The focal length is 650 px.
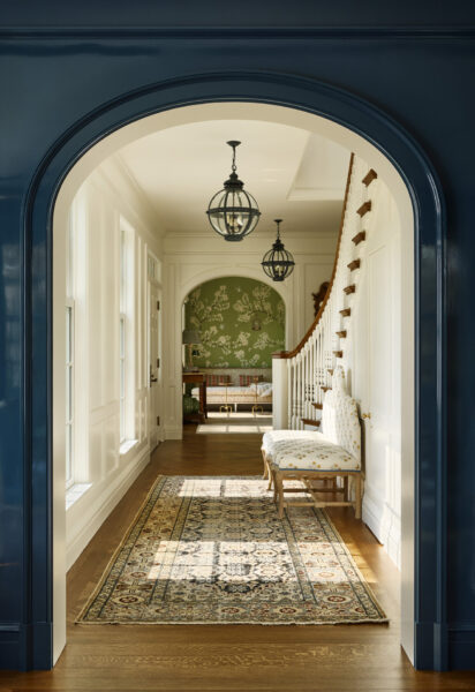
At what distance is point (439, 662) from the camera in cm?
275

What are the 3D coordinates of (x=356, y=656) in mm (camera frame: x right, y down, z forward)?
(531, 1383, 2879)

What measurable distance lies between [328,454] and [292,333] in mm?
4861

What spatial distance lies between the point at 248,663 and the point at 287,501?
2937mm

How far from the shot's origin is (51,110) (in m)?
2.82

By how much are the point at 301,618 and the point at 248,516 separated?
2043 millimetres

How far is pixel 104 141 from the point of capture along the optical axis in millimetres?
2900

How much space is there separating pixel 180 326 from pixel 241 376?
5.17 meters

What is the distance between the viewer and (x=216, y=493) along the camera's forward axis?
615 cm

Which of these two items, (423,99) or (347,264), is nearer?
(423,99)

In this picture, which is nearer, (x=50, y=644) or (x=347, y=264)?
(x=50, y=644)

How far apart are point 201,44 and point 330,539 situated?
336cm

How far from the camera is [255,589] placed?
3.67 m

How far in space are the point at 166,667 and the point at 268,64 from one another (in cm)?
266

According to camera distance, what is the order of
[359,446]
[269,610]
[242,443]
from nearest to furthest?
[269,610] < [359,446] < [242,443]

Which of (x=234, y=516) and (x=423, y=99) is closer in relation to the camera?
(x=423, y=99)

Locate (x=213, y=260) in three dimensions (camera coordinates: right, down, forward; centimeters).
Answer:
(-36, -132, 991)

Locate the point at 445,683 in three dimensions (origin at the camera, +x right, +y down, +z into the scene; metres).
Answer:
(0.85, 1.37, 2.63)

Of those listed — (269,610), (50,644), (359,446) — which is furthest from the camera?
(359,446)

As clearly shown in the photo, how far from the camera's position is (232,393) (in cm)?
1349

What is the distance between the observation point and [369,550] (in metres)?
4.39

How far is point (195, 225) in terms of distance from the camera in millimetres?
9336

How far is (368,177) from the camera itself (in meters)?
4.84
